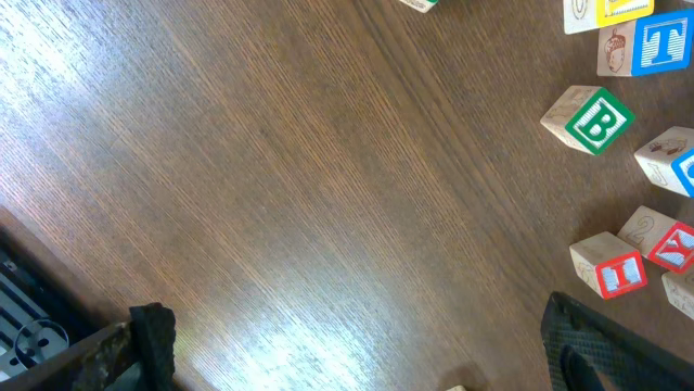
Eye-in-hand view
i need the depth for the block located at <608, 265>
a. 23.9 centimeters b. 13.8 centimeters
a

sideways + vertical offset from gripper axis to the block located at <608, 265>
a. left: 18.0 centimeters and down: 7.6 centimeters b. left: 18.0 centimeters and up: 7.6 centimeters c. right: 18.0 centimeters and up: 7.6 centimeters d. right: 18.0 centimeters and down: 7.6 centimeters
d

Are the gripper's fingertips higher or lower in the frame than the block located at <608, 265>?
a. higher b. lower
b

